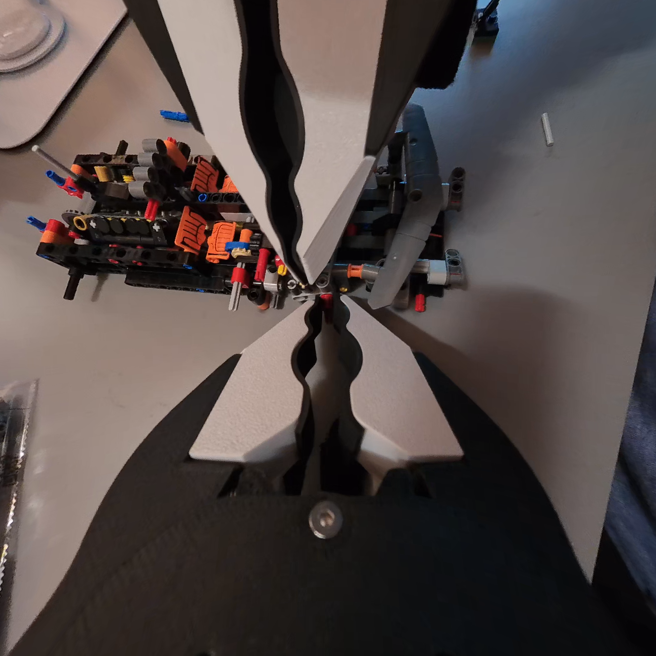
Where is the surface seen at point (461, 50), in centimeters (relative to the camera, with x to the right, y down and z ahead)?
(3.8, -7.9, 7.8)

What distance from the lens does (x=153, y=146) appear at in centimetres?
13.3

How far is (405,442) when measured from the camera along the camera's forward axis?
0.216ft

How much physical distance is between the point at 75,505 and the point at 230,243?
0.165 meters

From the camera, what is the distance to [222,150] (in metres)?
0.092

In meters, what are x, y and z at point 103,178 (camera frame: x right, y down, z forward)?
(-0.137, -0.091, 0.168)

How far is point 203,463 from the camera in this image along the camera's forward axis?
62 mm

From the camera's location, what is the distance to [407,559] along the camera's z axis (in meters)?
0.044

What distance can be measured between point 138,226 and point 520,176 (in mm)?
228

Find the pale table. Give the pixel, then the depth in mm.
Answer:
(532, 284), 153 mm

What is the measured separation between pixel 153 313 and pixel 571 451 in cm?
24.0

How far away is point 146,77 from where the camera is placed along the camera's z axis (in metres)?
0.235

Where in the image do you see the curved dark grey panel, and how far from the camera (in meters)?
(415, 199), 0.132 meters

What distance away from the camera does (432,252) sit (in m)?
0.154

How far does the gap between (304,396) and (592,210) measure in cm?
20.0

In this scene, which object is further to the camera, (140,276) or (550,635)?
(140,276)

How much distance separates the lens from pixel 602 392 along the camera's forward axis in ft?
0.444

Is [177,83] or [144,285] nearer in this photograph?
[177,83]
